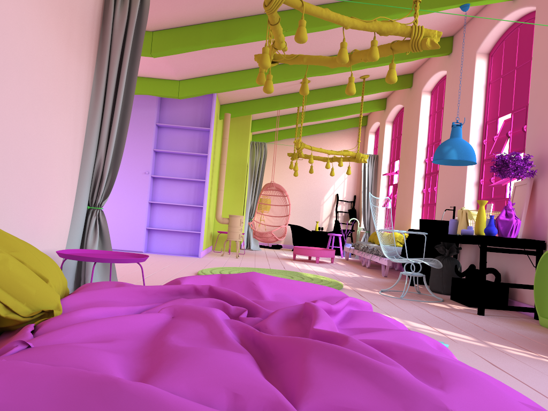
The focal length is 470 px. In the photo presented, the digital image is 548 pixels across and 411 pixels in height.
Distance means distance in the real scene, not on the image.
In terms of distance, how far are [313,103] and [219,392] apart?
9258mm

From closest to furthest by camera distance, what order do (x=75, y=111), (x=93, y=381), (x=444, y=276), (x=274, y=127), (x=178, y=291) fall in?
(x=93, y=381)
(x=178, y=291)
(x=75, y=111)
(x=444, y=276)
(x=274, y=127)

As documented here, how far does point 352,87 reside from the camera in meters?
4.45

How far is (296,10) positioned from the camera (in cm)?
581

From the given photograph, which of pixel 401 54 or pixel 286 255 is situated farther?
pixel 286 255

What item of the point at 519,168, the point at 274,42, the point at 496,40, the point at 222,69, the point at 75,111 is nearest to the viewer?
the point at 75,111

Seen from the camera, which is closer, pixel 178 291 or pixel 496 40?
pixel 178 291

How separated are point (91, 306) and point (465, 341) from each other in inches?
111

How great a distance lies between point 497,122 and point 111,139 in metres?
5.25

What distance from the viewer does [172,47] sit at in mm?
5744

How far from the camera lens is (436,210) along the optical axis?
8.03m

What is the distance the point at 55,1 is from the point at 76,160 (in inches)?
46.1

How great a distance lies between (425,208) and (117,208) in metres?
5.76

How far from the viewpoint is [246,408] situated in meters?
1.08

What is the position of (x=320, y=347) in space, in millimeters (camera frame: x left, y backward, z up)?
(-123, -1265, -364)

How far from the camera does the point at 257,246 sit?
11982 millimetres

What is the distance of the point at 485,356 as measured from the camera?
3.15 meters

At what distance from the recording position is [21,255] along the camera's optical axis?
6.65 feet

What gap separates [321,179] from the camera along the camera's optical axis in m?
14.1

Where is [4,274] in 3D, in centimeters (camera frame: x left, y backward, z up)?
(92, -163, -22)

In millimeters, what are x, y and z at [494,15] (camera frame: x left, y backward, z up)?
(-3038, -6532, 2694)

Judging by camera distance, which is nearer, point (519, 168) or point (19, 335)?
point (19, 335)

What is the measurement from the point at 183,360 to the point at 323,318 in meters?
0.53
